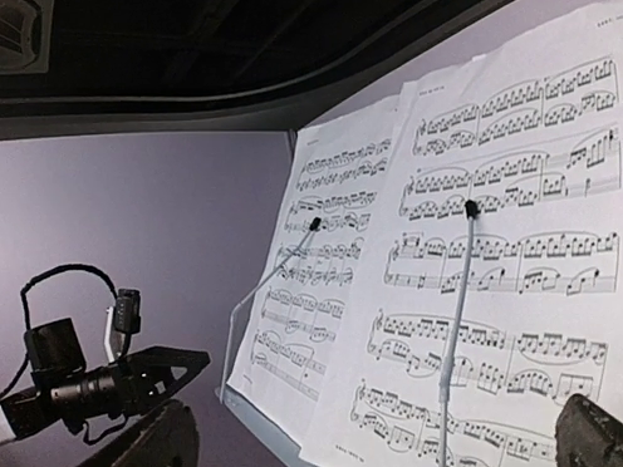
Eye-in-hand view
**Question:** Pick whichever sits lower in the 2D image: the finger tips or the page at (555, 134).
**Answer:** the finger tips

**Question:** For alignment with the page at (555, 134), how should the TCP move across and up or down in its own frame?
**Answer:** 97 millimeters to the right, 35 millimeters up

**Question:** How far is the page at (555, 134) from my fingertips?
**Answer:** 176 millimeters

